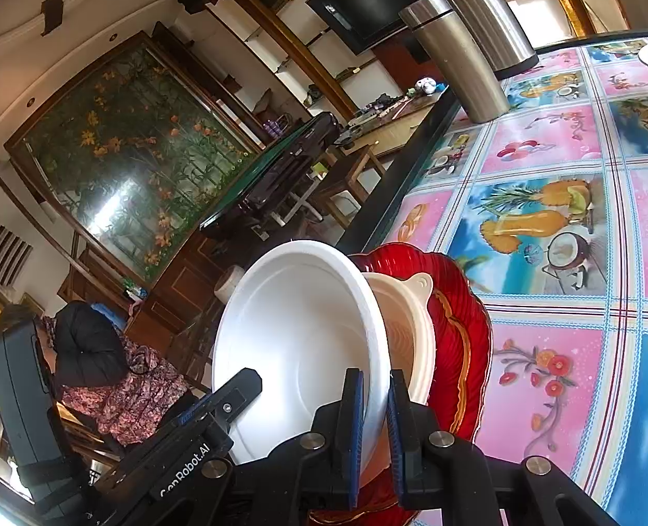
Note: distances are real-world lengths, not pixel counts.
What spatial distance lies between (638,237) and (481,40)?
18.85 inches

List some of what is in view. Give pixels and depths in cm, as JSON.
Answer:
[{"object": "bench", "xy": [350, 179], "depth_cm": 154.8}]

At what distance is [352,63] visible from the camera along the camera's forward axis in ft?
8.13

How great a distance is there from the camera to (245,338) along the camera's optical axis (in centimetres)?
19.1

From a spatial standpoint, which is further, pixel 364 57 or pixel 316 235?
pixel 364 57

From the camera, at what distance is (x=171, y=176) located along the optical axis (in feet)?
9.14

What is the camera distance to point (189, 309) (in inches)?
105.55

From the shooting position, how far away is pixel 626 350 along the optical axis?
98 mm

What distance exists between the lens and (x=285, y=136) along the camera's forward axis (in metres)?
3.23

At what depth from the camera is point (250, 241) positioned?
242.3 centimetres

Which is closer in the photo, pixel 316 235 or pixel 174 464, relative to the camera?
pixel 174 464

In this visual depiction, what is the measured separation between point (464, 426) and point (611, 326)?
0.10m

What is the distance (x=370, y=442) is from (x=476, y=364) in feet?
0.20

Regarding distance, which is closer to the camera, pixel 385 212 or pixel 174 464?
pixel 174 464

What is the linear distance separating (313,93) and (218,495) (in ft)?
10.91

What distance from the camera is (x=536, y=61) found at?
0.39 m

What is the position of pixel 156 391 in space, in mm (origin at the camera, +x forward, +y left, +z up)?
(923, 591, -414)

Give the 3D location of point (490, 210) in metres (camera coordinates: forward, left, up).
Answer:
(0.238, -0.136, 0.046)
